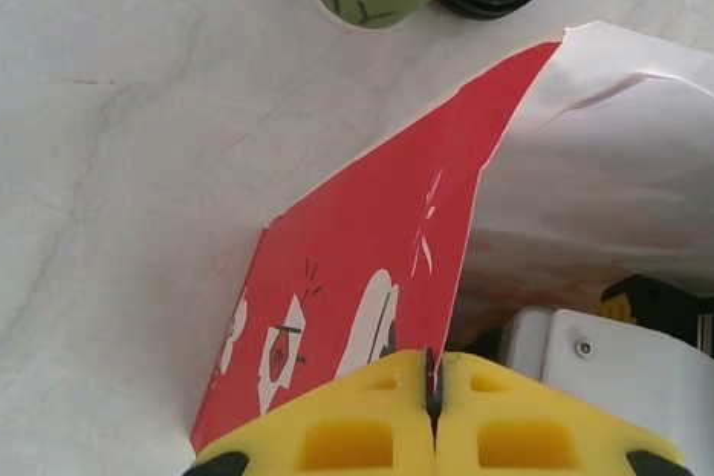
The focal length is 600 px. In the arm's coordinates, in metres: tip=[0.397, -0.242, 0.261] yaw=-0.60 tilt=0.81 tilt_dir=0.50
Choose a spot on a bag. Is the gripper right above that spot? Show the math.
Bag: pixel (395, 250)
Where the gripper would land: (247, 338)
Error right in the image ~ 0.001 m
Error up in the image ~ 0.023 m
Image right, in the arm's axes = (cos(yaw), sin(yaw)) = (cos(-0.60), sin(-0.60)) = (0.825, -0.565)
Image up, in the arm's axes = (-sin(yaw), cos(yaw)) = (0.565, 0.825)
Move = error right * image right + error up * image up = 0.001 * (0.825, -0.565) + 0.023 * (0.565, 0.825) = (0.014, 0.018) m
New position = tip + move = (0.397, -0.242) + (0.014, 0.018) = (0.411, -0.224) m
Distance to move = sqrt(0.014**2 + 0.018**2) = 0.023 m
Lined up (within 0.02 m)? 0.023 >= 0.02, so no
